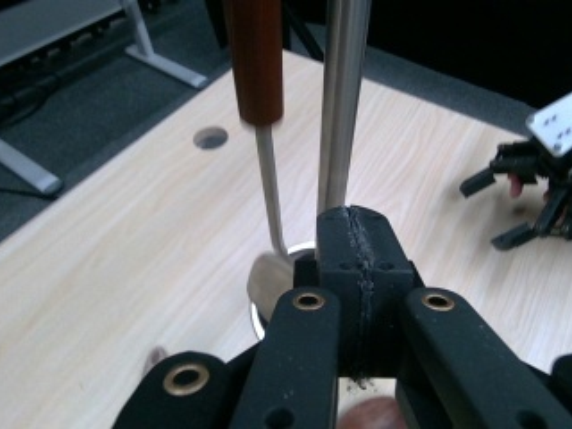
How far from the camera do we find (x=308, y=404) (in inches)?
1.95

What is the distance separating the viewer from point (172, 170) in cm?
52.7

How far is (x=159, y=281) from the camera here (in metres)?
0.427

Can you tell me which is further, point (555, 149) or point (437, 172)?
point (437, 172)

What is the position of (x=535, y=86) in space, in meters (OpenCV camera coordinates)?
(0.849, -0.436, 1.251)

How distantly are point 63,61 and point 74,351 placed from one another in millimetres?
1922

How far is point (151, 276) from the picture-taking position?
0.430 meters

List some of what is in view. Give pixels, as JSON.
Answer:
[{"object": "fork handle", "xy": [256, 63]}]

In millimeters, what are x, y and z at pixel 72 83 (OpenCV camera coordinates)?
(-948, -586, 1781)

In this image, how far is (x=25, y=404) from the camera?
357 mm

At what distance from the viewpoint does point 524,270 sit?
418 mm

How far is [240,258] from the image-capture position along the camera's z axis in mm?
441

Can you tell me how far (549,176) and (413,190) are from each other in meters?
0.156

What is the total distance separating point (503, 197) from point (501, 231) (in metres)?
0.057

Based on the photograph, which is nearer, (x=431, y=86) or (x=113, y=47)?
(x=431, y=86)

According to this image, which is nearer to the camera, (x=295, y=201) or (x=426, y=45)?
(x=295, y=201)

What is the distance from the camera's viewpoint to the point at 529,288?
40.5 cm

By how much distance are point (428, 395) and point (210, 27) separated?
7.469 feet
